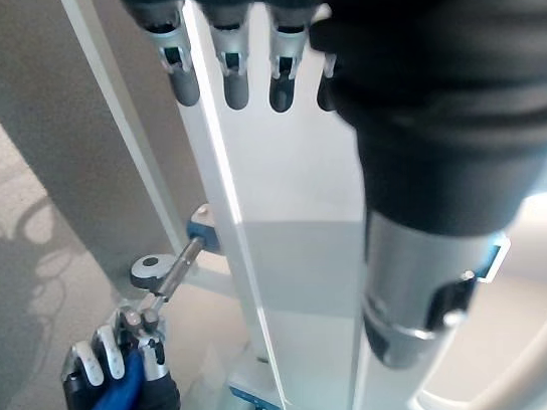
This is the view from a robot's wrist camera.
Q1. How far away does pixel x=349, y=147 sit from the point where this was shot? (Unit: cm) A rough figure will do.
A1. Around 22 cm.

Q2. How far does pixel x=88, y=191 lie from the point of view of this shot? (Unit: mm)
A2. 663 mm.

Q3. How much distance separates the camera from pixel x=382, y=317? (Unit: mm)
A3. Maybe 92 mm.

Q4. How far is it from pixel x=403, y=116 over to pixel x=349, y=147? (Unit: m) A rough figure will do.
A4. They're about 0.16 m apart.

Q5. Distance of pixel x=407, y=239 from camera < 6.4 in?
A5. Yes.

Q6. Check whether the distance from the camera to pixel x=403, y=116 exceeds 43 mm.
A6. Yes.

